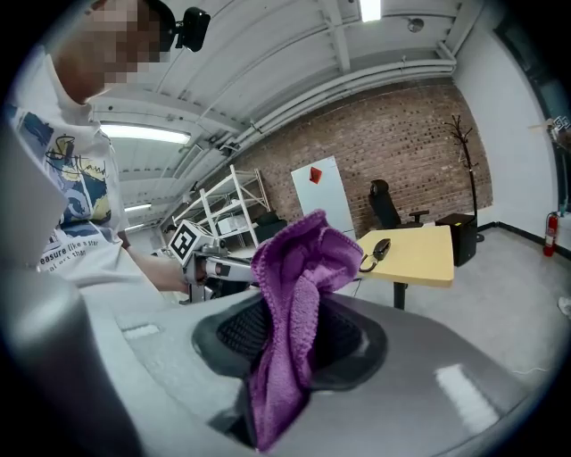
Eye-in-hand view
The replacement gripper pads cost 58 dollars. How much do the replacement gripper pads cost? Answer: 58 dollars.
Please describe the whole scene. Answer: A gripper holds a purple cloth in the foreground of a large indoor room with a white ceiling and a brick wall. A person in a printed white shirt stands on the left, near white shelving. Behind the cloth are a light yellow table, a black office chair and a white board, and a fire extinguisher stands on the right.
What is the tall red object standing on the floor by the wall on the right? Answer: A fire extinguisher.
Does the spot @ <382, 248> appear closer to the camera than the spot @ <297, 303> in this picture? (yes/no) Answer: no
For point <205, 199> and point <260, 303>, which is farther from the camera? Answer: point <205, 199>
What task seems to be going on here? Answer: A gripper is picking up or holding a piece of fabric.
